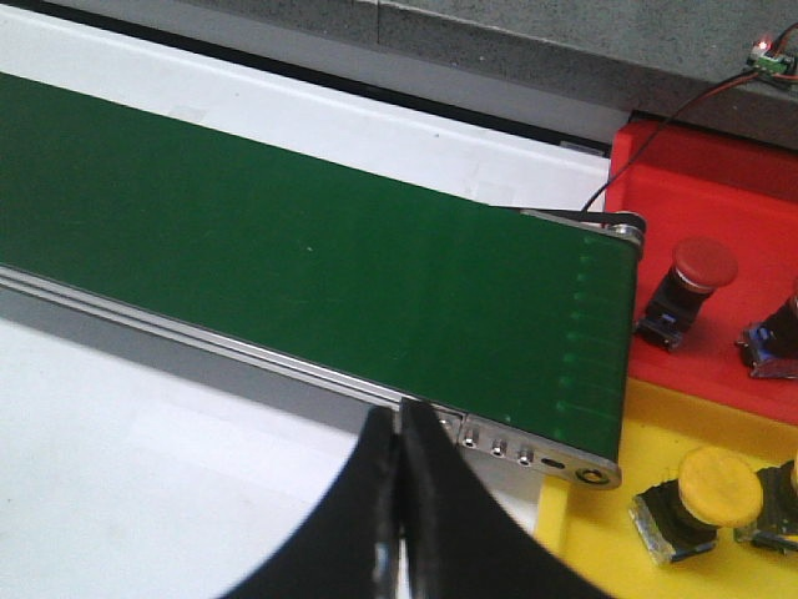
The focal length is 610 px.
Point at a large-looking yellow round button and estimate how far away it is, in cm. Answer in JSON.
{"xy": [718, 486], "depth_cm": 28.6}
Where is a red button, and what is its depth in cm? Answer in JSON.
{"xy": [705, 261], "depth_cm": 36.8}
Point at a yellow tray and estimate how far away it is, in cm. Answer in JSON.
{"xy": [586, 527], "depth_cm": 34.6}
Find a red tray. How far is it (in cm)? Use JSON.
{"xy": [727, 190], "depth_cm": 51.6}
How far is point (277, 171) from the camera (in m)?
0.404
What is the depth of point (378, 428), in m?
0.100
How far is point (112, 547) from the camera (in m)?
0.328
